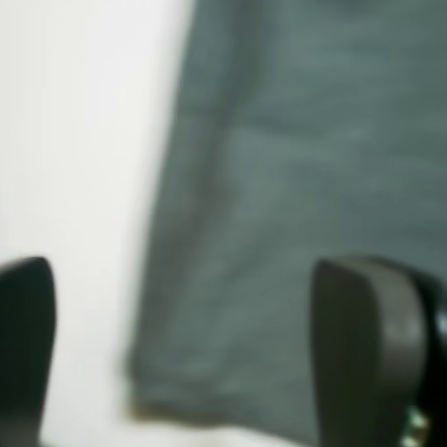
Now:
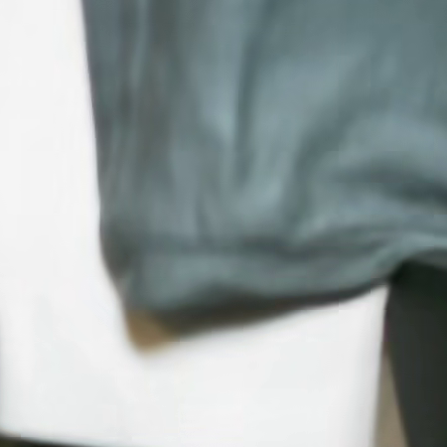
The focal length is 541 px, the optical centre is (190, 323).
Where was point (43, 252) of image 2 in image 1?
[71, 357]
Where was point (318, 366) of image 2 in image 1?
out of view
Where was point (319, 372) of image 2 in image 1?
out of view
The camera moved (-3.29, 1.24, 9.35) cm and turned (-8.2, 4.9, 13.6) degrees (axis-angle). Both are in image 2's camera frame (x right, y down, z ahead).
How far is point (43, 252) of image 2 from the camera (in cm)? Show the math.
In image 1: (71, 357)
Lens distortion: small
With the camera's turn undone = (71, 357) rotated by (8.2, -4.9, -13.6) degrees = (25, 313)
Shift in y = 313 - 252 = 61 px
Pixels from centre = 313 - 323 = -10 px
Depth = (focal length · move down - pixels from centre · move ahead) / shift = (541 · 1.24 - (-10) · 9.35) / 61 = (670.84 - (-93.5)) / 61 = 764.34 / 61 = 12.5 cm
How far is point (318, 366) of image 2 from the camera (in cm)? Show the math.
In image 1: out of view, so can't triangulate
Depth ≈ 11.7 cm
